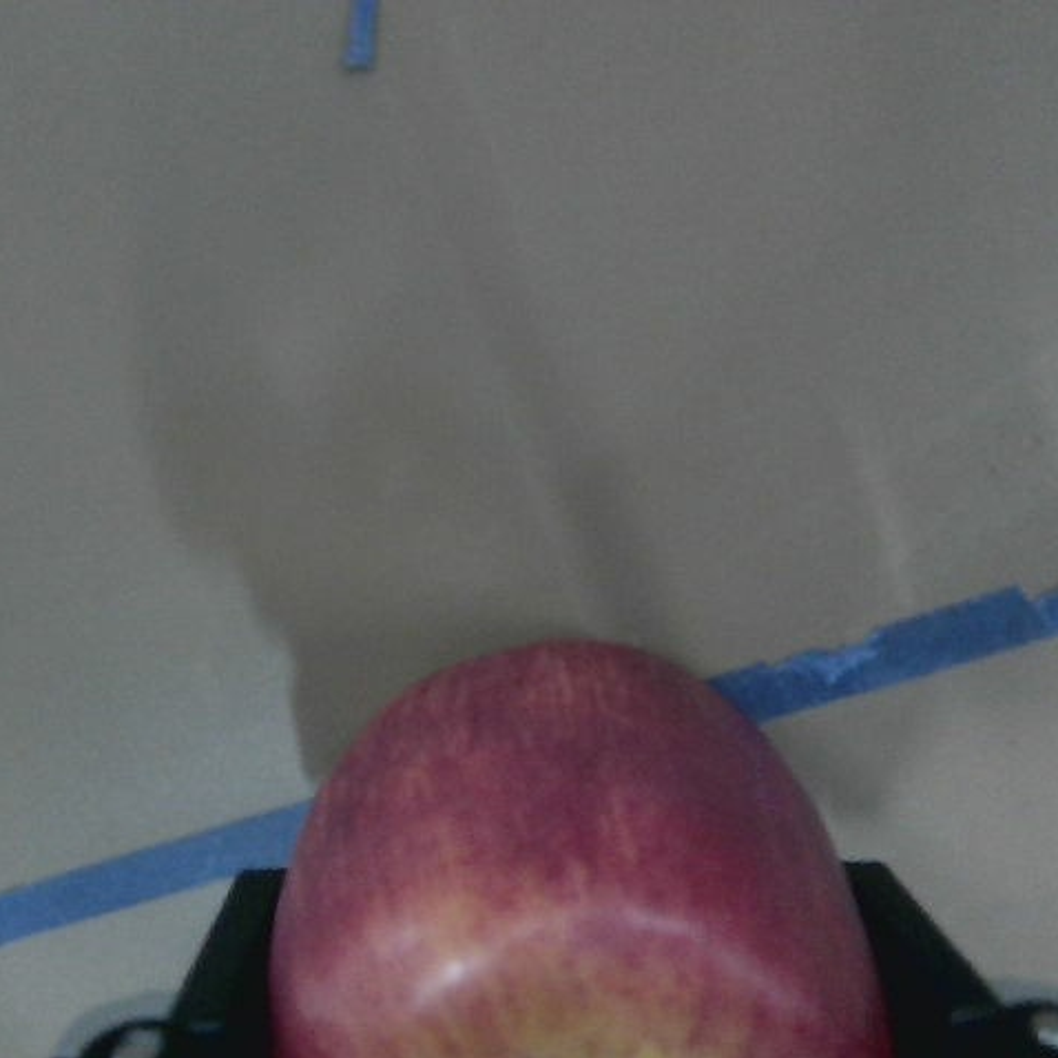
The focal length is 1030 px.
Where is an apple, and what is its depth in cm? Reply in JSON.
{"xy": [565, 862], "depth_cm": 10.7}
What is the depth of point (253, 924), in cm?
13.2
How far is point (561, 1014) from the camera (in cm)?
10.2
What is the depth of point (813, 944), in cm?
10.8
